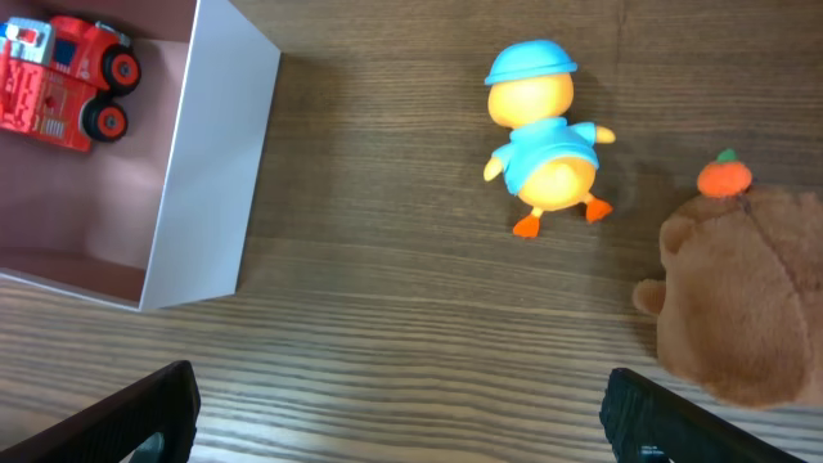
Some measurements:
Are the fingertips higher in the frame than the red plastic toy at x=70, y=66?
No.

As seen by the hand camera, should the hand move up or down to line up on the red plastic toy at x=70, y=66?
The answer is up.

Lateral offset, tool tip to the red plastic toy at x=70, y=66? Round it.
My estimate is 24 cm left.

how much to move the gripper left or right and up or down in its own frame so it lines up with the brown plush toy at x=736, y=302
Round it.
It's 16 cm right and 4 cm down.

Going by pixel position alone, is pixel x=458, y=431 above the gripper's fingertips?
No.

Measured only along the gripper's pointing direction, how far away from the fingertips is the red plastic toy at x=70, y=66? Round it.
About 24 cm along the axis.

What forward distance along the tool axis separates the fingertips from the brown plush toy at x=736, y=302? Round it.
9 cm or so.

